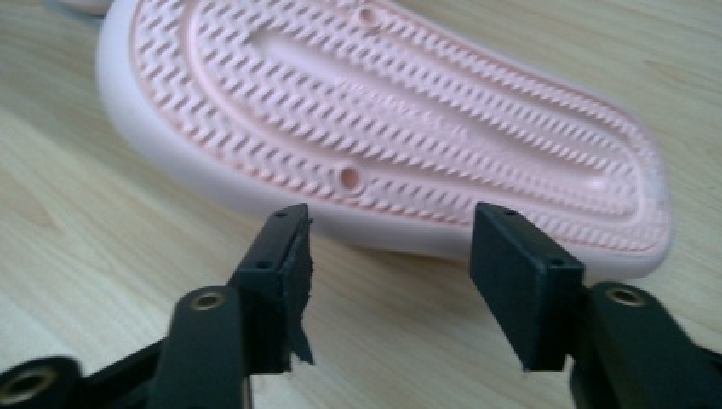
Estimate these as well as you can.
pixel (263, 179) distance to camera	0.114 meters
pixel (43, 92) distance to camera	0.254 meters
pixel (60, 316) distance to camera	0.190 meters
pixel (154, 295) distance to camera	0.193 meters
